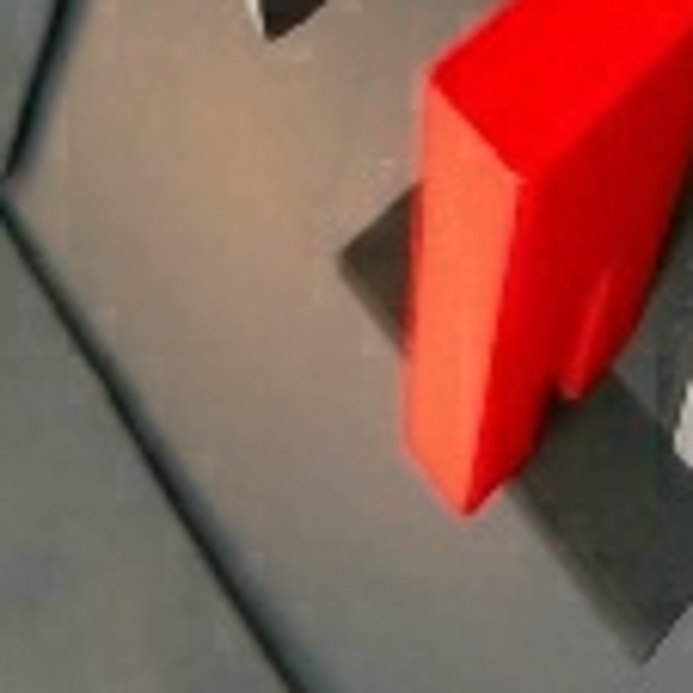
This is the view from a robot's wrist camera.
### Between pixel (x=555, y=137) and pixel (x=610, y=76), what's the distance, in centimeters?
1.5

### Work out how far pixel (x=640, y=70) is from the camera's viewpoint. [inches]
6.4

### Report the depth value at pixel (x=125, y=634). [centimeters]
35.6

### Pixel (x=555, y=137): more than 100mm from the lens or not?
yes

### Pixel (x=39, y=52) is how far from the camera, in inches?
15.7

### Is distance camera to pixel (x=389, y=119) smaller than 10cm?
no

